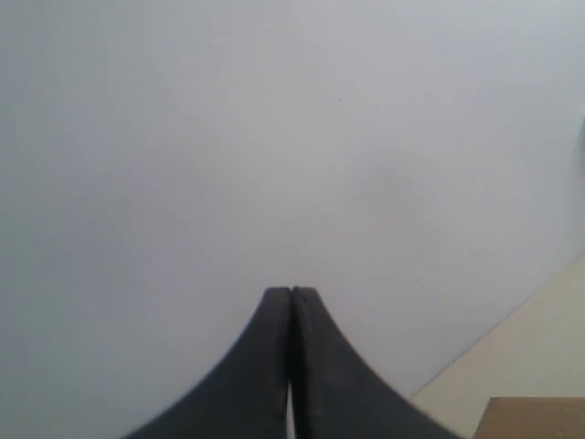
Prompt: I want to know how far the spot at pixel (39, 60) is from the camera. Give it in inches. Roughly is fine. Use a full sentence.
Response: The spot at pixel (39, 60) appears at a camera distance of 27 inches.

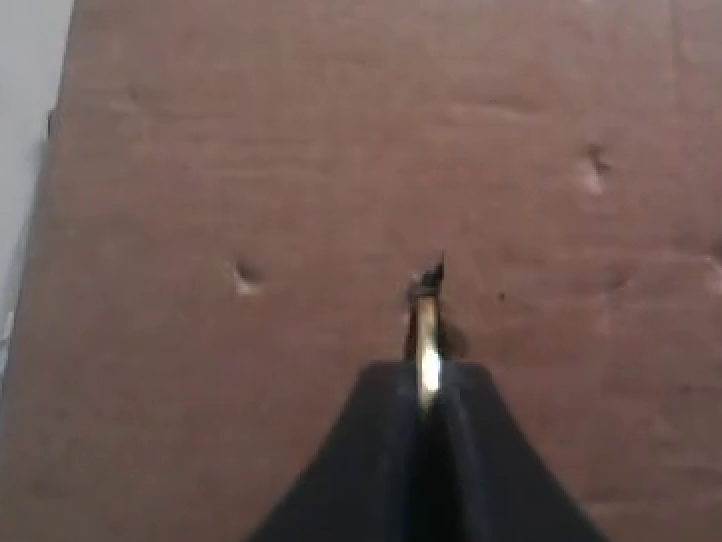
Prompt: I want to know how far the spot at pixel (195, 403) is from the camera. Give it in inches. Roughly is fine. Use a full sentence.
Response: The spot at pixel (195, 403) appears at a camera distance of 6 inches.

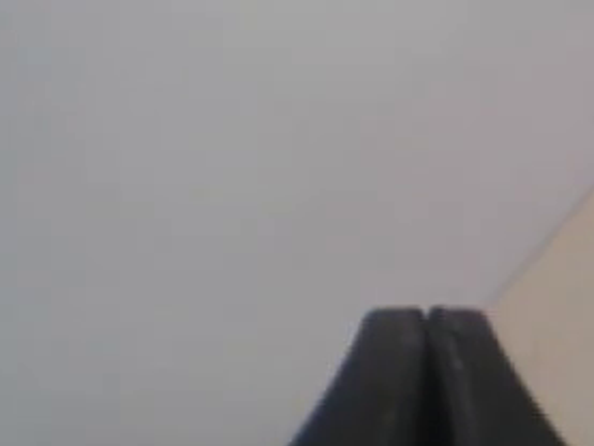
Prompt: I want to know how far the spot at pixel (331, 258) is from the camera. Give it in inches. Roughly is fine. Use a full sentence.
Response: The spot at pixel (331, 258) appears at a camera distance of 29 inches.

